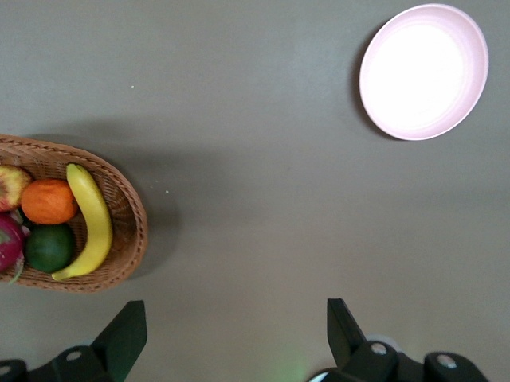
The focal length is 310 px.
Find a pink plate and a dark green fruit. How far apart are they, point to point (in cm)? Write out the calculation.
Pink plate: at (422, 72), depth ~ 48.2 cm
Dark green fruit: at (49, 247), depth ~ 47.7 cm
Offset in the image plane ~ 64.7 cm
Depth offset = 48.2 - 47.7 = 0.5 cm
Distance = sqrt(offset in the image plane**2 + depth offset**2) = sqrt(64.7**2 + 0.5**2) = 64.7 cm
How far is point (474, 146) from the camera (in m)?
0.522
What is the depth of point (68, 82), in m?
0.483
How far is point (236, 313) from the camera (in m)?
0.598
